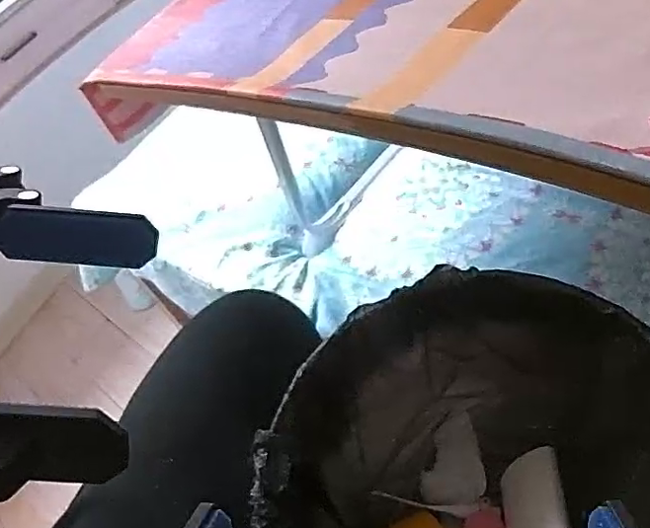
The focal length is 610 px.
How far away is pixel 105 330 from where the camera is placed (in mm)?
1344

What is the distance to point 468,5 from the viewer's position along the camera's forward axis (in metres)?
0.296

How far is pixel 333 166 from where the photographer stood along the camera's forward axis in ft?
2.228

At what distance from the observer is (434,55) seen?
10.75 inches

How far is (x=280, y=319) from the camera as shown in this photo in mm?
475

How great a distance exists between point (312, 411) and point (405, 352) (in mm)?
64

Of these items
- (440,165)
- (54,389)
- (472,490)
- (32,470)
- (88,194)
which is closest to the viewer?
(32,470)

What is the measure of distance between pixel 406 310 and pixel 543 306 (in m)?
0.074

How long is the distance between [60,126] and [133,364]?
2.226 feet

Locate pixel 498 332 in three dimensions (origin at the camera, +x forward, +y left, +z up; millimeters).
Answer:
(338, -100, -38)

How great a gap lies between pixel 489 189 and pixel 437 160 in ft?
0.253

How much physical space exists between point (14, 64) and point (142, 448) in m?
1.290

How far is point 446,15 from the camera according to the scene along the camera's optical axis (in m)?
0.295

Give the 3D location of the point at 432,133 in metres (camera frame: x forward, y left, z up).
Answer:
(0.242, -0.042, 0.054)

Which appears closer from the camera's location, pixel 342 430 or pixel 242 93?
pixel 242 93

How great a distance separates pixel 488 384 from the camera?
1.216 ft

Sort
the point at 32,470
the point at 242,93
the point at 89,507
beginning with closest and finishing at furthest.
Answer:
the point at 32,470 < the point at 242,93 < the point at 89,507

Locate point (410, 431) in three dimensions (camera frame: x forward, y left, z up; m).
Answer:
(0.390, -0.056, -0.111)

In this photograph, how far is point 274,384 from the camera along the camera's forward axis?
0.428 m

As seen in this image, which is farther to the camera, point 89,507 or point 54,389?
point 54,389

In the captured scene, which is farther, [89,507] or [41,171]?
[41,171]

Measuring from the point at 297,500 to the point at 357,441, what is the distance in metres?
0.067

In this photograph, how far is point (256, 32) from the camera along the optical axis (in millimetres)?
355
